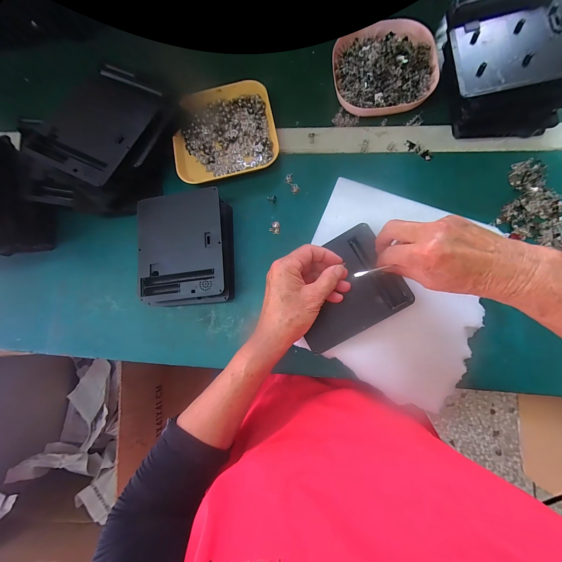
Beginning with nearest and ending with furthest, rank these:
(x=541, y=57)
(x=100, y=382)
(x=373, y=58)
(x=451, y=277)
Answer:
(x=451, y=277) → (x=541, y=57) → (x=373, y=58) → (x=100, y=382)

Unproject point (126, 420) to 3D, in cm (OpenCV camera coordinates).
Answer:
(-27.5, 25.0, 44.4)

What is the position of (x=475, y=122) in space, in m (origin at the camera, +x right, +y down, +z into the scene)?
(0.243, -0.198, 0.311)

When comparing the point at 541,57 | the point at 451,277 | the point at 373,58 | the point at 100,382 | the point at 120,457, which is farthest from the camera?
the point at 100,382

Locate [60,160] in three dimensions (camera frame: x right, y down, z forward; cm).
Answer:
(-26.8, -14.6, 30.2)

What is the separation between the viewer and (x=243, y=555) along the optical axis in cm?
16.9

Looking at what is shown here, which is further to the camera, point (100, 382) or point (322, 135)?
point (100, 382)

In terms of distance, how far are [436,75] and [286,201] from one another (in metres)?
0.26

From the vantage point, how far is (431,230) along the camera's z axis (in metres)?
0.22

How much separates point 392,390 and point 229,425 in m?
0.19

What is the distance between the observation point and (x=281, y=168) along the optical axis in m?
0.35

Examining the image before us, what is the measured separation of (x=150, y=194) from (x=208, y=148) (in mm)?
107

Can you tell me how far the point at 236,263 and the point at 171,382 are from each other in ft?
1.20

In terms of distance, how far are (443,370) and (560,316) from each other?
0.12m

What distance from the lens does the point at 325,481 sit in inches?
7.77

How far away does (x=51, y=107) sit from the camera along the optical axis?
34.9cm

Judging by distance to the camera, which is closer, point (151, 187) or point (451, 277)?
point (451, 277)

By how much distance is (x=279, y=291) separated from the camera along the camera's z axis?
0.24 m

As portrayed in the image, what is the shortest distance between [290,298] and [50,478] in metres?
0.87

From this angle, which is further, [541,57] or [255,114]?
[255,114]

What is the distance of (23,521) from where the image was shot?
0.55 meters

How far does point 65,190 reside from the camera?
0.34m

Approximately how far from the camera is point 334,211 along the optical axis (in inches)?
12.83
